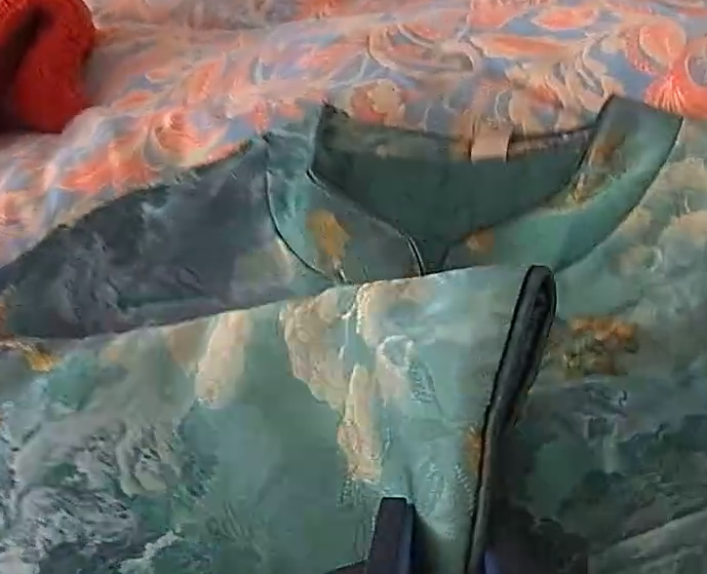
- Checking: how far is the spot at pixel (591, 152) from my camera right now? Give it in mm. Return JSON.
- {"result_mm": 247}
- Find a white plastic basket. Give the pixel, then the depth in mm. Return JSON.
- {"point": null, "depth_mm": null}
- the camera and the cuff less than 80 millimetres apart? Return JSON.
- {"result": false}
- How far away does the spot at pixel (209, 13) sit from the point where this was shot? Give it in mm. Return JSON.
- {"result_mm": 621}
